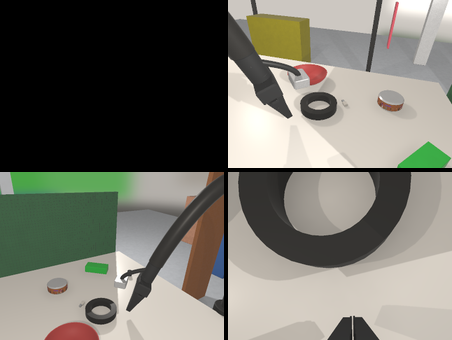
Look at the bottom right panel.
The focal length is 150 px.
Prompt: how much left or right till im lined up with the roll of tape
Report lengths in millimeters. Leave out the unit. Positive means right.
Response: -19

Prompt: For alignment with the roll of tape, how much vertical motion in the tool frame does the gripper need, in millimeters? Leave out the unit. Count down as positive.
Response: -48

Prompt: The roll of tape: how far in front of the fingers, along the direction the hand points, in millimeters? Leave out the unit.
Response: 13

